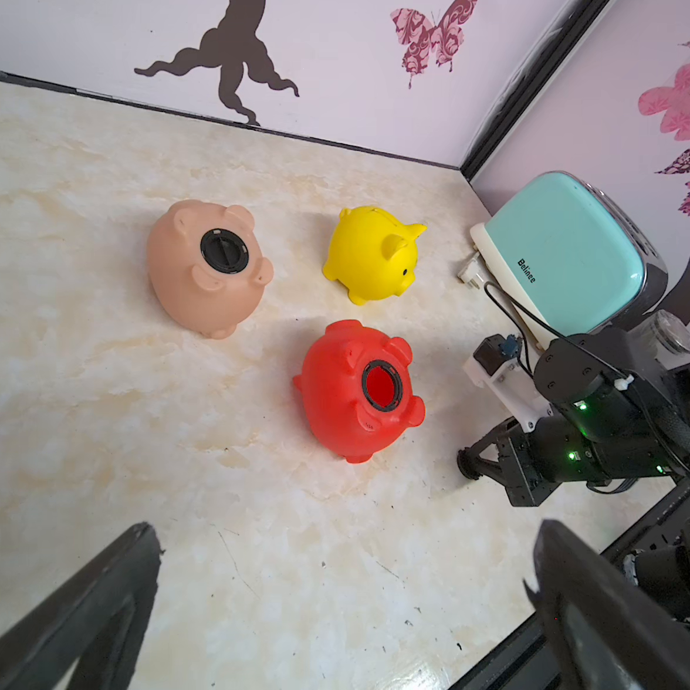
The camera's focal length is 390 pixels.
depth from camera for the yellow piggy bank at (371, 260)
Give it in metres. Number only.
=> 0.472
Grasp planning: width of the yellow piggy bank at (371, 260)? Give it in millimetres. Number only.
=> 109
